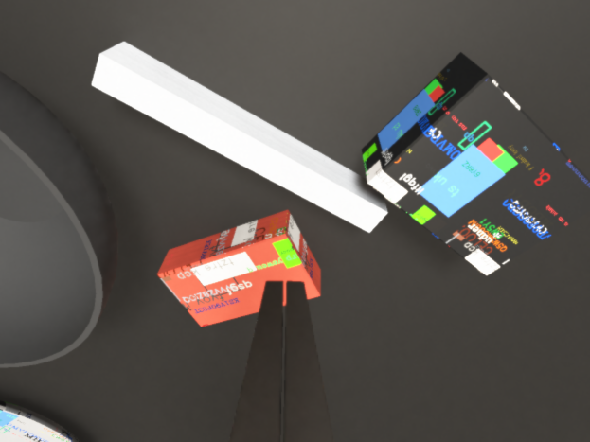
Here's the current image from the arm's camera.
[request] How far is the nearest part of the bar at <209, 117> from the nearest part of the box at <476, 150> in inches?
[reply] approximately 0.4 in
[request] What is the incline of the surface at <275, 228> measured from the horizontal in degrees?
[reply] approximately 90°
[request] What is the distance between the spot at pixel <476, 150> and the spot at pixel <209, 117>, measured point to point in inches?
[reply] approximately 4.3 in
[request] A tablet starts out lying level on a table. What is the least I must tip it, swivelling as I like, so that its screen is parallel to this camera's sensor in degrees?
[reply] approximately 36°
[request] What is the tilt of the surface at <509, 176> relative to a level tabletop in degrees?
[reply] approximately 0°
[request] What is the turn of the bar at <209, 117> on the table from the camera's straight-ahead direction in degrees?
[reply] approximately 64°
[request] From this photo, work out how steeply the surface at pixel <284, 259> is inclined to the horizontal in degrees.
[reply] approximately 0°
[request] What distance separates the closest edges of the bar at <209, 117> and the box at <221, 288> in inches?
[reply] approximately 0.9 in
